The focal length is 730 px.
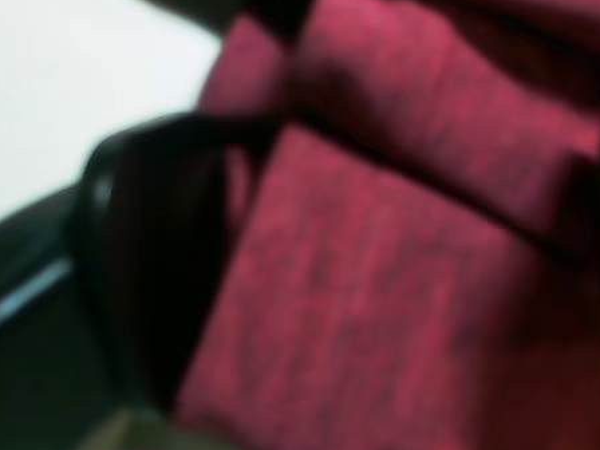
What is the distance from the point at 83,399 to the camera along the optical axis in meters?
0.088

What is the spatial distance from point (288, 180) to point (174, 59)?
0.036 m

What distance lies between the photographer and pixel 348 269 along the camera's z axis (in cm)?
11.3

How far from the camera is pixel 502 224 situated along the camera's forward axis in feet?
0.388

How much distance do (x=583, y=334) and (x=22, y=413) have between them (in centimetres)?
8.5

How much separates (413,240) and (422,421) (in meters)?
0.029

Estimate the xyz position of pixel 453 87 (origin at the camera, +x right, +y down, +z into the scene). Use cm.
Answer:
(2.5, -2.2, 11.4)

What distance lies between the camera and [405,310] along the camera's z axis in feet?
0.380

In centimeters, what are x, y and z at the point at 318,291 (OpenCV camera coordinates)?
(0.3, 1.0, 11.1)

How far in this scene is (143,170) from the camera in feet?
0.289

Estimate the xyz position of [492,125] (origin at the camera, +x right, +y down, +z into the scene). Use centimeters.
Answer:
(3.2, -1.6, 11.5)

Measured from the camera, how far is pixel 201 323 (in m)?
0.105

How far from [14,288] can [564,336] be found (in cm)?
8.5

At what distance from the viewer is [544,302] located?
118 millimetres

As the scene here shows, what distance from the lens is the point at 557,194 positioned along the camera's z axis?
0.381ft

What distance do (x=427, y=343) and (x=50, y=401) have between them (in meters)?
0.058

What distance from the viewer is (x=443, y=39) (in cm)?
11.5

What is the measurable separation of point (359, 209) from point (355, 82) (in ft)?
0.065
